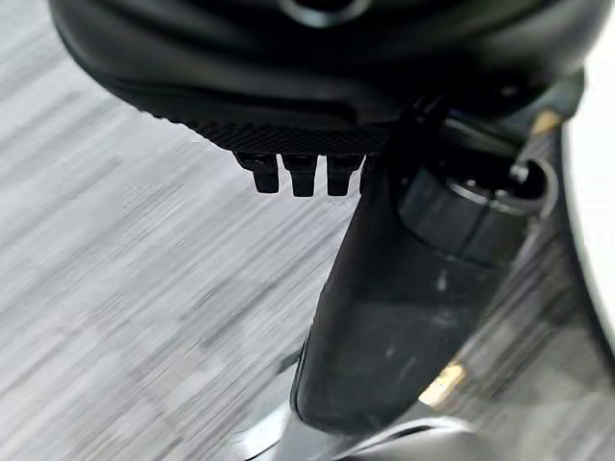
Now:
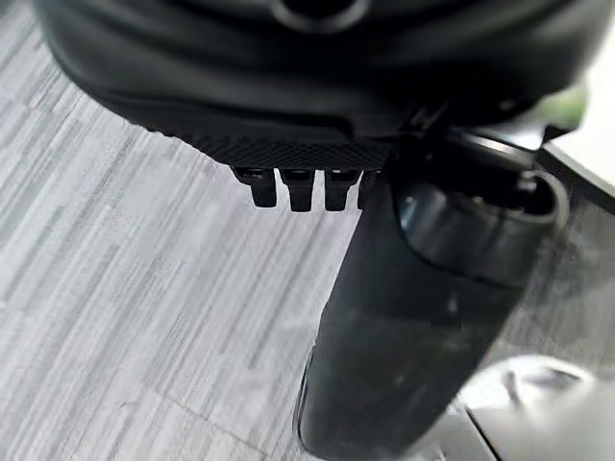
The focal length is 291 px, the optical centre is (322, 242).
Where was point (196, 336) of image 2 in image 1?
[180, 284]
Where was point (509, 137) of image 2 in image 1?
moved
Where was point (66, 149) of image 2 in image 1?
hidden
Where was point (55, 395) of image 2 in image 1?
[19, 282]
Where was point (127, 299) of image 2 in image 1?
[125, 218]
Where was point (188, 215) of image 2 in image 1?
[218, 162]
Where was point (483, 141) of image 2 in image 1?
moved
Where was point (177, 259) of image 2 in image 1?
[190, 201]
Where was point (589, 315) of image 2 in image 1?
[550, 419]
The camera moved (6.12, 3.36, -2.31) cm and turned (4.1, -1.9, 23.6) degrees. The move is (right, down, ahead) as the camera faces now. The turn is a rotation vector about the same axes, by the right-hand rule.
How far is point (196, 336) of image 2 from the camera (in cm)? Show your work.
Match in image 1: (180, 284)
Lens distortion: small
Without the rotation = (180, 284) rotated by (-4.1, 1.9, -23.6) degrees = (222, 356)
Parallax in x = 222 - 196 = 26 px
Pixels from centre = 222 - 322 = -100 px
Depth = (focal length * move right - pixels from centre * move ahead) / parallax = (291 * 6.12 - (-100) * (-2.31)) / 26 = (1780.92 - 231) / 26 = 1549.92 / 26 = 59.6 cm
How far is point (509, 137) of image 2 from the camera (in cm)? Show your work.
Match in image 1: it moved, so can't triangulate
Depth: about 5.0 cm
